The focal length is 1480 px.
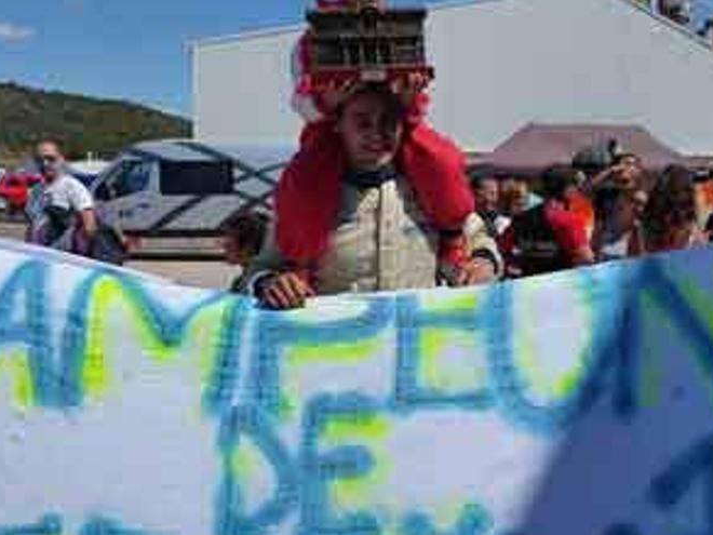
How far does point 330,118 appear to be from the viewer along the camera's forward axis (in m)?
3.71

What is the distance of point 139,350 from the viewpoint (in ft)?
11.3

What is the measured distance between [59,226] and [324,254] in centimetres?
649

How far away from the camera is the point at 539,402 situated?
11.2 ft

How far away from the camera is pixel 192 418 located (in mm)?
3410

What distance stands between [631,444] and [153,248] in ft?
73.0

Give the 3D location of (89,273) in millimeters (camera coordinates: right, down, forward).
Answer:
(-642, 16, 3577)

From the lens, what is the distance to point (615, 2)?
1397 inches

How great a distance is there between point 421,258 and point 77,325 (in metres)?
0.89

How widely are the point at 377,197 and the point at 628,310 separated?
71cm

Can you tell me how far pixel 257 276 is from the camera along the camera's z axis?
12.2ft

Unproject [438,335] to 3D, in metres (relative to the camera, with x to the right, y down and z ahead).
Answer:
(0.19, 0.16, 3.46)

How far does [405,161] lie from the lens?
3742 mm

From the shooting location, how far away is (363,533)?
11.1ft

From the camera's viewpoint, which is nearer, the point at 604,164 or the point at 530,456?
the point at 530,456

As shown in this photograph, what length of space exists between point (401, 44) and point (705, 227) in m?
4.20

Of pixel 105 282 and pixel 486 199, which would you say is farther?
pixel 486 199

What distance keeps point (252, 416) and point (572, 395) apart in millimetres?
739

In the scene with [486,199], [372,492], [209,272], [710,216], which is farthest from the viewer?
[209,272]

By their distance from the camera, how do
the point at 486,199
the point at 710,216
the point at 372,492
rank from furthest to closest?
the point at 486,199
the point at 710,216
the point at 372,492

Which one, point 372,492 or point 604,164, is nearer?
point 372,492

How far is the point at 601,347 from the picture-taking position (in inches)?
135

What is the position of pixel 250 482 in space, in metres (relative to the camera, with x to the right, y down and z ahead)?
(-0.24, 0.49, 3.39)
